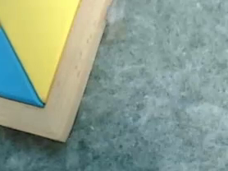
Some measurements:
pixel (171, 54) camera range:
14.1 cm
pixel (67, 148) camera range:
13.6 cm
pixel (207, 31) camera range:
14.1 cm
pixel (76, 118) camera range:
13.9 cm
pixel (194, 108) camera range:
13.4 cm
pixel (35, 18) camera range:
14.2 cm
